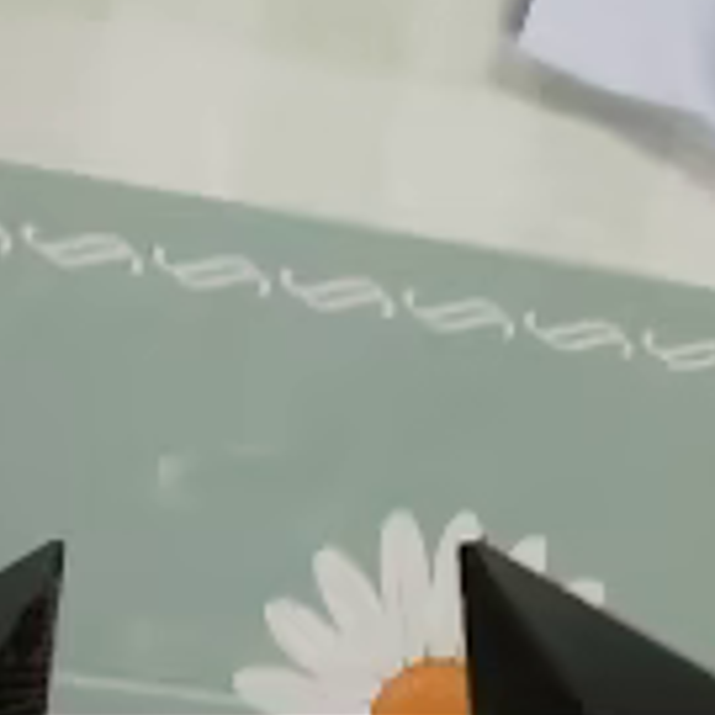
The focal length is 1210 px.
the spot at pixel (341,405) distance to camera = 35.2 cm.
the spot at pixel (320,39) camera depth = 33.9 cm.
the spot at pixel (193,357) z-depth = 34.3 cm.
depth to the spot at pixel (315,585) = 35.6 cm.
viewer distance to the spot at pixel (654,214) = 36.2 cm.
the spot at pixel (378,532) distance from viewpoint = 35.8 cm.
